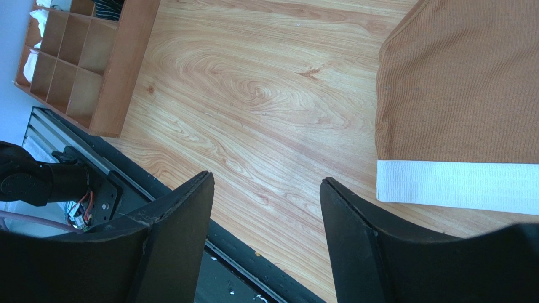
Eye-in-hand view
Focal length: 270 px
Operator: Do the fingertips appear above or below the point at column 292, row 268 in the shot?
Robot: Above.
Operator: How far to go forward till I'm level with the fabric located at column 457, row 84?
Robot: 9.4cm.
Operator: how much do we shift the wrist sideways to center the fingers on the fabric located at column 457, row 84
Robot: Right by 15.2cm.
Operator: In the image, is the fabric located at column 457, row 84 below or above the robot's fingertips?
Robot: Above.
